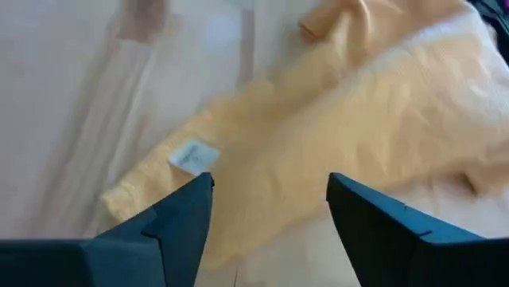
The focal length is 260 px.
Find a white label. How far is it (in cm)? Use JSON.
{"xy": [195, 156], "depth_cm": 19.3}
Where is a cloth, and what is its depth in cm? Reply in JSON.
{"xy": [384, 111], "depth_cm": 21.3}
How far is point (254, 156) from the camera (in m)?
0.184
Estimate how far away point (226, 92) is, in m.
0.231
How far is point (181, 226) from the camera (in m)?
0.070
